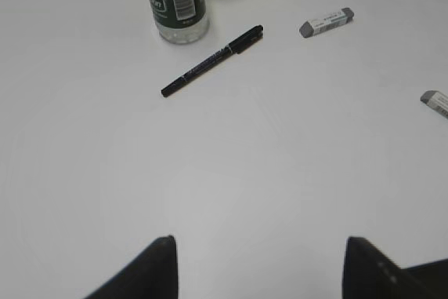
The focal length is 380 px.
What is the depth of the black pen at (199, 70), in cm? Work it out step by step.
Real size ≈ 13.9 cm
Endpoints: (162, 95), (262, 30)
Size in the image = √((262 − 162)² + (95 − 30)²) = 119 px
Distance = focal length × real size ÷ size in the image = 380 × 13.9 ÷ 119 = 44.4 cm
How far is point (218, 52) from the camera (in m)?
0.430
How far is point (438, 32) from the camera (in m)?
0.454
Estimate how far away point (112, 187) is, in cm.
36.3
